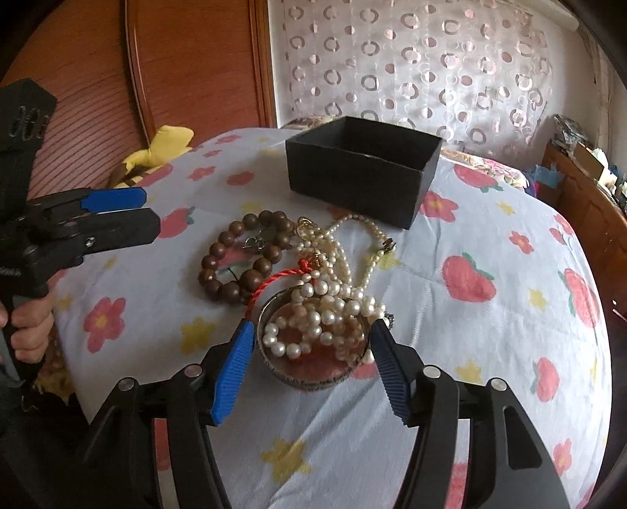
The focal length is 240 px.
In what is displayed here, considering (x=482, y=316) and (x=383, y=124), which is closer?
(x=482, y=316)

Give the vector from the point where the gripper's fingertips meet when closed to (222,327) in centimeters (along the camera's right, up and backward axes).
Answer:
(-5.8, -0.3, -1.2)

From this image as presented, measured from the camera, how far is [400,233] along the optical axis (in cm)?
19.4

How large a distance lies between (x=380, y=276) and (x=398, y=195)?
67 mm

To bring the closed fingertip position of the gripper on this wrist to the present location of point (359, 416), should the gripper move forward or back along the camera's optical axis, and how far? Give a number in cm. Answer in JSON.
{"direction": "back", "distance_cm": 2.7}

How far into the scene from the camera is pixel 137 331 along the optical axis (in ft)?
0.448

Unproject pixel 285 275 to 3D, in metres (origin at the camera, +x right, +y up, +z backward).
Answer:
(-0.018, -0.007, -0.160)

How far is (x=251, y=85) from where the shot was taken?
3.226 ft

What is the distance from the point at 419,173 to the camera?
0.501ft

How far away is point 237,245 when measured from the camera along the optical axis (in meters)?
0.191

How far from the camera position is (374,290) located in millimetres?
156

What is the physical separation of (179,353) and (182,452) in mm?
101

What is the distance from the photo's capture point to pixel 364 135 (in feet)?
0.879

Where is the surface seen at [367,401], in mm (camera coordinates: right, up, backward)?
(29, -71, -108)

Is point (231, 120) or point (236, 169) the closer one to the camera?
point (236, 169)

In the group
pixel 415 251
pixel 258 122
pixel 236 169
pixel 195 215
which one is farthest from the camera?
pixel 258 122

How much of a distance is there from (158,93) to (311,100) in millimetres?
1609

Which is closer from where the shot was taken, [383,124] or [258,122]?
[383,124]

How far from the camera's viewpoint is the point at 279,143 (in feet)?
1.175

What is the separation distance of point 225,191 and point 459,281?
0.823ft

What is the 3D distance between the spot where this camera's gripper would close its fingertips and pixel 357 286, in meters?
0.047

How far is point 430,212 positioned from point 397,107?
1924 mm

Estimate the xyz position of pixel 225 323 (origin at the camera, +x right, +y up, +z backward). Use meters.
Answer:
(-0.055, -0.038, -0.143)

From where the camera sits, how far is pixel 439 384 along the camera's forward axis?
0.213ft

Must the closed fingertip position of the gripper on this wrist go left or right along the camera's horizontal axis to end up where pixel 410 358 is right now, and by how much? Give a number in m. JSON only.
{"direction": "right", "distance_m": 0.036}

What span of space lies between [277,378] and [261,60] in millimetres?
1439

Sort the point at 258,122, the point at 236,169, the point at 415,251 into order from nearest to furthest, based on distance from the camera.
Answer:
the point at 415,251 → the point at 236,169 → the point at 258,122
